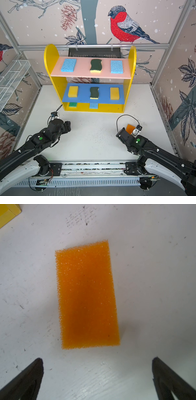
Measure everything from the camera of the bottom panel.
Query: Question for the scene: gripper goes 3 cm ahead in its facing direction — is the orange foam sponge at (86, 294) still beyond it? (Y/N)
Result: Y
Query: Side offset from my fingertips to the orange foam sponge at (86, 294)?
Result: 14 mm to the left.
